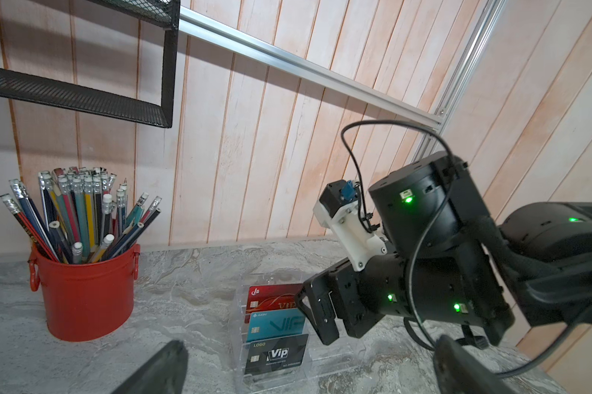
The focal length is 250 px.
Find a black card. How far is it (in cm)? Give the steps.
Pixel: (274, 354)
Opposite edges: (246, 359), (305, 349)
Span in pixels = √((305 − 246)² + (359 − 349)²) = 60 px
True span ≈ 8.2 cm
Depth = focal length × true span ÷ span in pixels = 250 × 8.2 ÷ 60 = 34.2 cm
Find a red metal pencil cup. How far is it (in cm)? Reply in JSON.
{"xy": [87, 291], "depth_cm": 28.4}
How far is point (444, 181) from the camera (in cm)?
16.2
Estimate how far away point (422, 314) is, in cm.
19.3
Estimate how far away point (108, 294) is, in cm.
30.3
